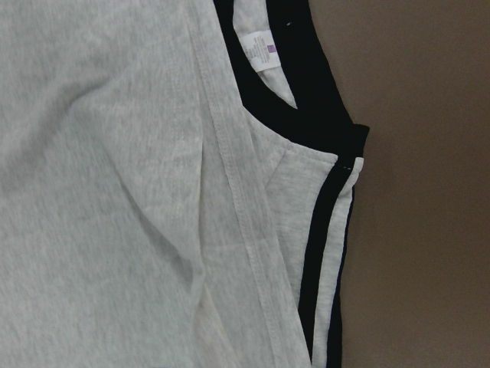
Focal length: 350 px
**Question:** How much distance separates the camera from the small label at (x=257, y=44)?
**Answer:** 0.235 m

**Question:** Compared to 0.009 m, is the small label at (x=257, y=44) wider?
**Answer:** Yes

